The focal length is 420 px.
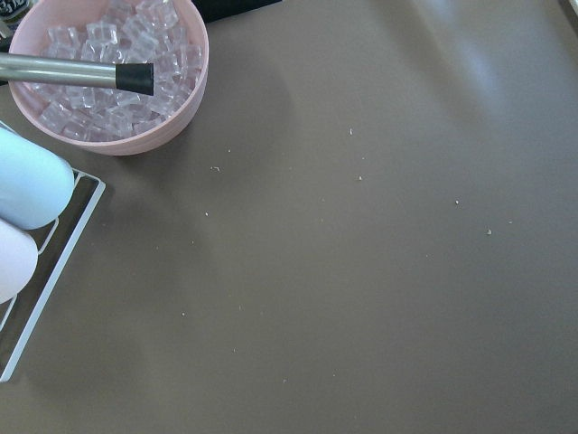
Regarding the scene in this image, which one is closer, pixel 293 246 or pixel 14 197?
pixel 14 197

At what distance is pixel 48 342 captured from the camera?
0.432 meters

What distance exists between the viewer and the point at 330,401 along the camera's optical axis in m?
0.423

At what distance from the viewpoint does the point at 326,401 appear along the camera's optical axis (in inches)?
16.65

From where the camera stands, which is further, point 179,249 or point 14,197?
point 179,249

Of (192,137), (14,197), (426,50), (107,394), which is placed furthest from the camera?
(426,50)

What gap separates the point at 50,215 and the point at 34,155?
5.5 cm

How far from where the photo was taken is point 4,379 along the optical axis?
0.417m

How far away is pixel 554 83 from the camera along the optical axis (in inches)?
20.58

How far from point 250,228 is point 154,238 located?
0.105m

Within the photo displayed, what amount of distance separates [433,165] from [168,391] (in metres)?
0.380

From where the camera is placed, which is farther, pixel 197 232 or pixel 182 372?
pixel 197 232

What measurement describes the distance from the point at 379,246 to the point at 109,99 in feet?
1.073

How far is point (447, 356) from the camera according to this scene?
43.7 cm

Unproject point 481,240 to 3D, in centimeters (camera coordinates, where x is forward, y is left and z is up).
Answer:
(47.0, -21.5, -2.3)

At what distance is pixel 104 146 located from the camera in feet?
1.280

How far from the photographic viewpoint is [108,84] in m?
0.411

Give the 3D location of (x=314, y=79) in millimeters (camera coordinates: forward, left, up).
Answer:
(517, -31, 172)

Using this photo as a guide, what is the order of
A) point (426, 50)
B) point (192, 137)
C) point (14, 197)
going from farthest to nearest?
1. point (426, 50)
2. point (192, 137)
3. point (14, 197)

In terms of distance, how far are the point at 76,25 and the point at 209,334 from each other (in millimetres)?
364

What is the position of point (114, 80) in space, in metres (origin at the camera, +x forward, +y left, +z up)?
(0.409, 0.171, 0.136)

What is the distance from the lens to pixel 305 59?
1.717 feet

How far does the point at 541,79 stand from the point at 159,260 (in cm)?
51.1
